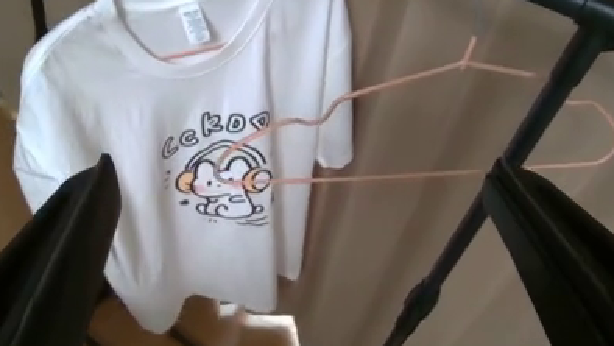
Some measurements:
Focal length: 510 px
[request] What depth would a depth sensor at the camera report for the point at x=324, y=226 (millimeters)?
[reply] 1103mm
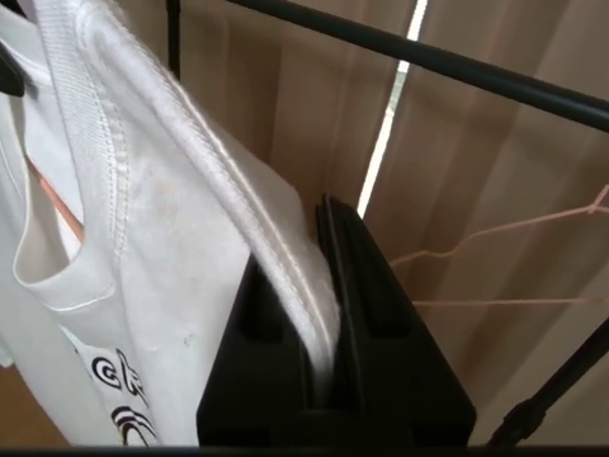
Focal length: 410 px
[request] What depth would a depth sensor at the camera report for the point at x=504, y=409 (millimeters)?
[reply] 884mm
